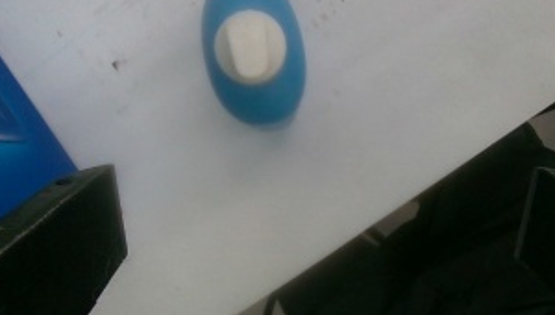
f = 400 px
Which of the bottle at (254,49) or pixel (132,160) is the shorter distance from the camera?
The bottle at (254,49).
Is pixel (326,21) more distant from the camera than 30 in?
No.
What is the distance between the bottle at (254,49) and pixel (234,89), measured point to point (inches)?
0.9 in.
What distance separates pixel (206,265) from the camera (inches)?
15.0 in.
